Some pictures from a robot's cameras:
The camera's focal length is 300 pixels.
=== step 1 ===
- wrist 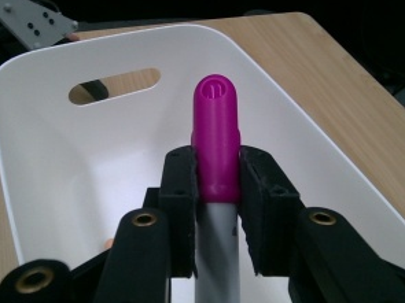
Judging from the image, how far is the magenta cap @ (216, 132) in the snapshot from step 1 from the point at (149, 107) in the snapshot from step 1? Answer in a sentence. That's roughly 211 mm.
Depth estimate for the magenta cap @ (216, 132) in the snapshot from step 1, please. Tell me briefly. 97 mm or so.
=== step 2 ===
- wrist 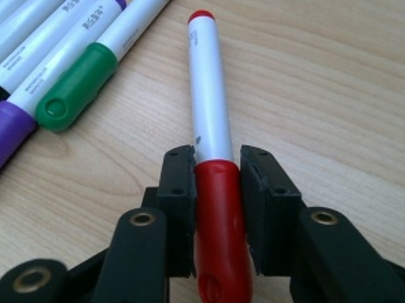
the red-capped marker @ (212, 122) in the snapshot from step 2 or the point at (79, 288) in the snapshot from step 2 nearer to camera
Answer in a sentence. The point at (79, 288) in the snapshot from step 2 is nearer.
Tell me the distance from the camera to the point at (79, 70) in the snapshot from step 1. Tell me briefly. 227 mm, roughly.
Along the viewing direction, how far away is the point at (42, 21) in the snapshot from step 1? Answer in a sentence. That's 263 mm.
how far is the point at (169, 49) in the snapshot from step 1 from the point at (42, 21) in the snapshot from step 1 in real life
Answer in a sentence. The distance is about 122 mm.
